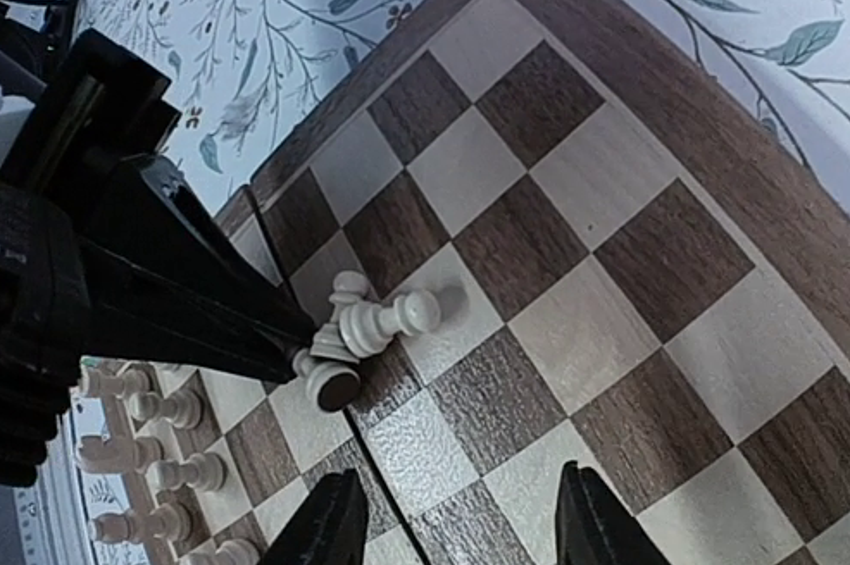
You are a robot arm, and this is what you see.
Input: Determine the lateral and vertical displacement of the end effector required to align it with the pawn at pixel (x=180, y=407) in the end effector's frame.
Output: 0.105 m to the left, 0.072 m down
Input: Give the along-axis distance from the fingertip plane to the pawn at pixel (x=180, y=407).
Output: about 0.085 m
